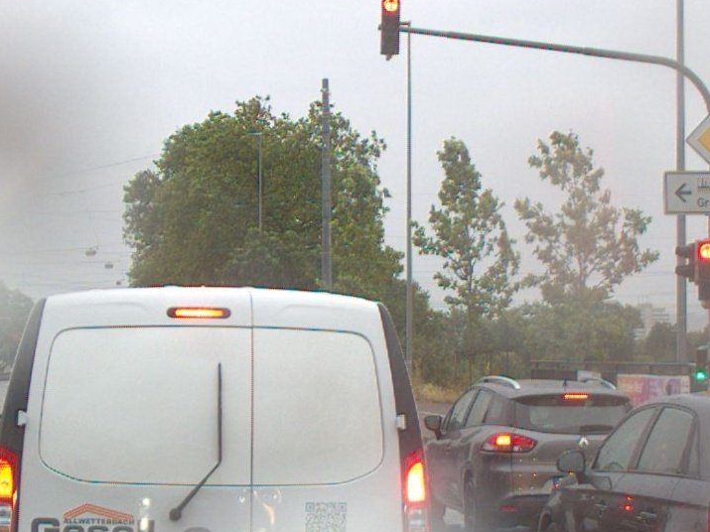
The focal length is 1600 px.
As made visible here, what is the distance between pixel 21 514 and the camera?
5.69 meters

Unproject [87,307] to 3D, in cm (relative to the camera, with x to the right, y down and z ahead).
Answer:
(-97, 14, 578)

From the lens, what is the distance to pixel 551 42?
23.8 metres

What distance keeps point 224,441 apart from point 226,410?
104 millimetres

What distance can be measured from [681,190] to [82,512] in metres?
18.9

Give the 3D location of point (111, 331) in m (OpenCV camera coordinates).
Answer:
(-0.88, 0.22, 5.76)

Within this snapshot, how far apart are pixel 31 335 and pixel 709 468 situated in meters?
3.47

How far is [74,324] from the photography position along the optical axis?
5756mm

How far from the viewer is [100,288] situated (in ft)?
18.9

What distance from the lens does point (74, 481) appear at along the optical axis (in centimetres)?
568

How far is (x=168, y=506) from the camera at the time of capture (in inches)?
223

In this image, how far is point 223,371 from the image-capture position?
5756 mm

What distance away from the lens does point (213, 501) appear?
568 centimetres

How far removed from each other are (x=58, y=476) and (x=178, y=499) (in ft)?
1.44

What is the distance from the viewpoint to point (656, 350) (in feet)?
77.9

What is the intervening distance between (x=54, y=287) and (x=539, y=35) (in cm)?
1881

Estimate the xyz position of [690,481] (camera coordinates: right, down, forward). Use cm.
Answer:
(156, 96, 752)
